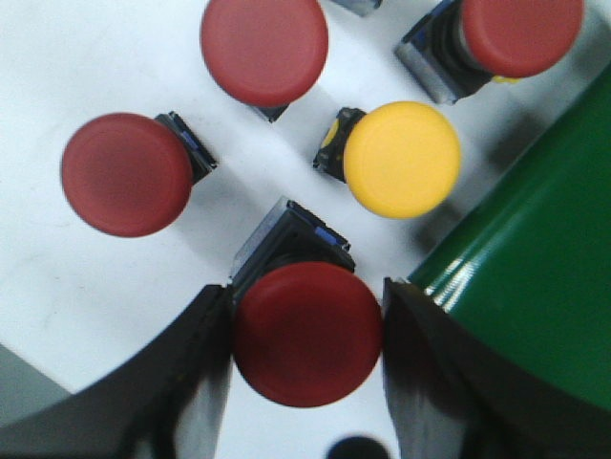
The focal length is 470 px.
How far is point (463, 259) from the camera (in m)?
0.167
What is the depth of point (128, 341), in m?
0.226
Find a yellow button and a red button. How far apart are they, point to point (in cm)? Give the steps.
Yellow button: at (402, 153), depth ≈ 14.9 cm
Red button: at (308, 324), depth ≈ 11.8 cm
Gap in the image plane ≈ 5.5 cm
Depth gap = 14.9 - 11.8 = 3.1 cm
Straight-line distance = √(gap in the image plane² + depth gap²) = √(5.5² + 3.1²) = 6.3 cm
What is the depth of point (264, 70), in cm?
14.0
